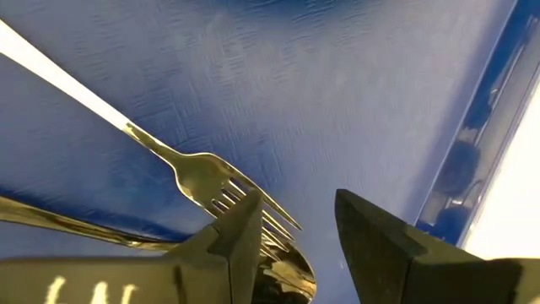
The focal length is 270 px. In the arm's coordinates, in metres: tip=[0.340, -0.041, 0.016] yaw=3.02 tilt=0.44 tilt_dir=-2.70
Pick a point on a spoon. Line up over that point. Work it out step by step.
Spoon: at (283, 279)
Where the gripper would land: (275, 187)
Gap right in the image ≈ 0.001 m
Gap up in the image ≈ -0.045 m
Image right, in the arm's axes = (cos(yaw), sin(yaw)) = (cos(3.02), sin(3.02)) = (-0.993, 0.121)
Image up, in the arm's axes = (-sin(yaw), cos(yaw)) = (-0.121, -0.993)
Move = gap right × image right + gap up × image up = 0.001 × (-0.993, 0.121) + (-0.045) × (-0.121, -0.993) = (0.004, 0.045) m
New position = tip + move = (0.340, -0.041) + (0.004, 0.045) = (0.344, 0.004) m
Distance to move = √(0.004² + 0.045²) = 0.045 m
Lined up to begin with (within 0.02 m)? 0.045 ≥ 0.02, so no
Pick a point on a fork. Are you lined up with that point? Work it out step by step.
Fork: at (198, 176)
Where the gripper would land: (275, 187)
Gap right in the image ≈ -0.036 m
Gap up in the image ≈ 0.008 m
Image right, in the arm's axes = (cos(yaw), sin(yaw)) = (cos(3.02), sin(3.02)) = (-0.993, 0.121)
Image up, in the arm's axes = (-sin(yaw), cos(yaw)) = (-0.121, -0.993)
Move = gap right × image right + gap up × image up = -0.036 × (-0.993, 0.121) + 0.008 × (-0.121, -0.993) = (0.035, -0.012) m
New position = tip + move = (0.340, -0.041) + (0.035, -0.012) = (0.375, -0.053) m
Distance to move = √(0.035² + (-0.012)²) = 0.037 m
Lined up (within 0.02 m)? 0.037 ≥ 0.02, so no
